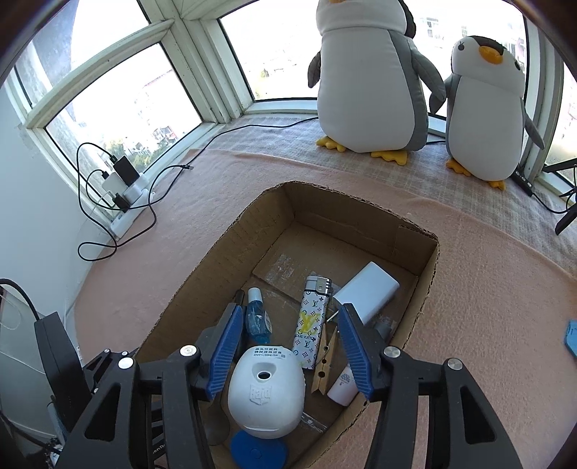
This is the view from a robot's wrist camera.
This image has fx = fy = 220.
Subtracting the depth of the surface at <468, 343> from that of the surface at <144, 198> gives 26.6 cm.
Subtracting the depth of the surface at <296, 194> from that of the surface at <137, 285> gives 7.1 cm.
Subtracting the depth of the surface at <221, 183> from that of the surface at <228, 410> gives -20.0 cm.
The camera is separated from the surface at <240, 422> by 11.1 cm.
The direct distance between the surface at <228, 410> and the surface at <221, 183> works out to 33.9 cm.
